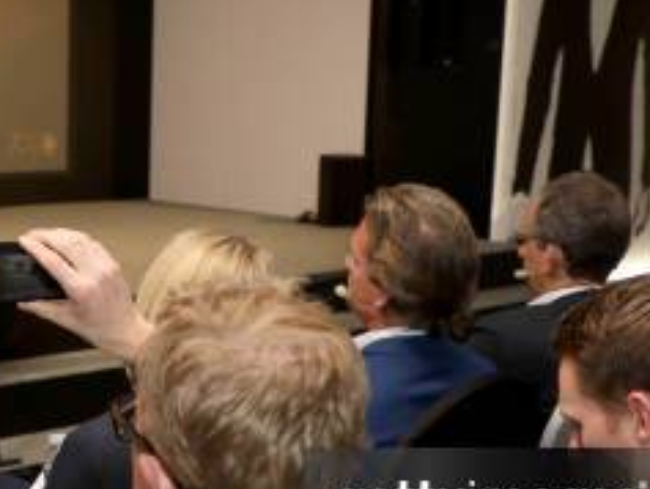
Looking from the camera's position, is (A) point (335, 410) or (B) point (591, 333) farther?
(B) point (591, 333)

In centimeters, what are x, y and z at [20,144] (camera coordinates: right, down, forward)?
(-189, -63, 766)

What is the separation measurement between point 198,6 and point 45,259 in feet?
22.9

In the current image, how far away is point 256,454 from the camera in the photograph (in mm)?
913

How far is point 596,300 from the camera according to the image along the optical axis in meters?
1.64

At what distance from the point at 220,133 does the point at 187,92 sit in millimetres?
394

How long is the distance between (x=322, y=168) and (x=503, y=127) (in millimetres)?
1358

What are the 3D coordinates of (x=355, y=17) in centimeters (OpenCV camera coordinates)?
(16, -127, 727)

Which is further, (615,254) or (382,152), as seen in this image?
(382,152)

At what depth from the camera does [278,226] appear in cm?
732

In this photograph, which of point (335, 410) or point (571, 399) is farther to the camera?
point (571, 399)

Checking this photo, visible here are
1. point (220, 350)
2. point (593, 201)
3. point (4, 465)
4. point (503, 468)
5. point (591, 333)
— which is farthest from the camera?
point (4, 465)

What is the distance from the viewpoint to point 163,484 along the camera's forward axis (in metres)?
0.95

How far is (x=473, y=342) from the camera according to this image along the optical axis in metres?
2.81

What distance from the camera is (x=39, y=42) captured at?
7.67 meters

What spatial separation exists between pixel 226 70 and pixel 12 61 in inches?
52.8

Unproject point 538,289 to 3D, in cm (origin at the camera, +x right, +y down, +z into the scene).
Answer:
(50, 11, 307)

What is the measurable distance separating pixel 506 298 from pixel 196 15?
2.79 m

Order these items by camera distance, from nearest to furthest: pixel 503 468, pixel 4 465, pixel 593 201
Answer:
pixel 503 468
pixel 593 201
pixel 4 465

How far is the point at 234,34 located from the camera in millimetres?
7882

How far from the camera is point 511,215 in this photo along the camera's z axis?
8097 mm

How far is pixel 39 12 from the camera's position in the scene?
25.1ft

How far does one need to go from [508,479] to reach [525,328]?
0.65m
